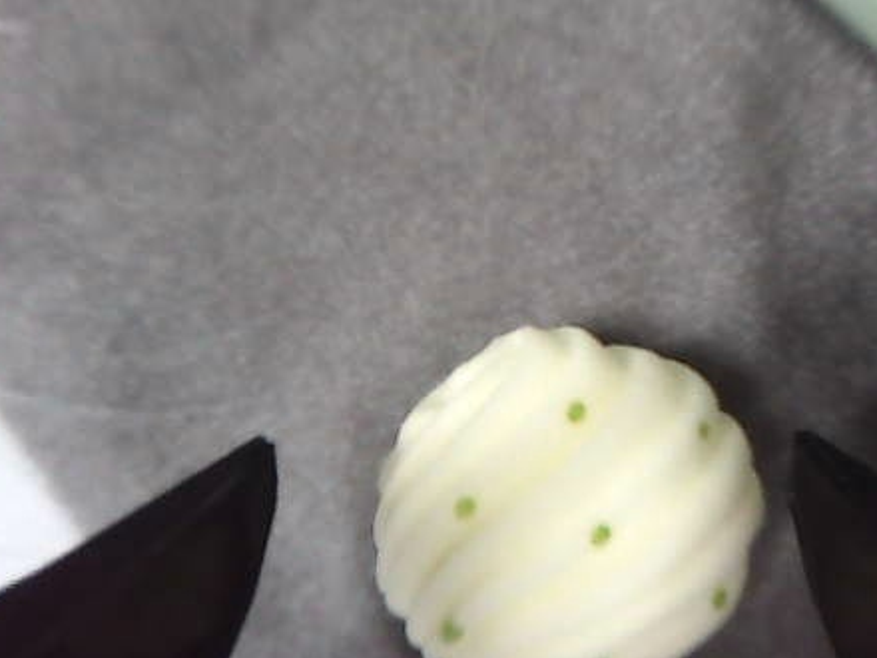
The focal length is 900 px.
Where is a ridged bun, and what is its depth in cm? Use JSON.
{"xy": [567, 523], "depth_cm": 11.6}
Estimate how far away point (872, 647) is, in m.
0.099
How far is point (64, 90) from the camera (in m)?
0.170
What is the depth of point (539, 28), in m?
0.167
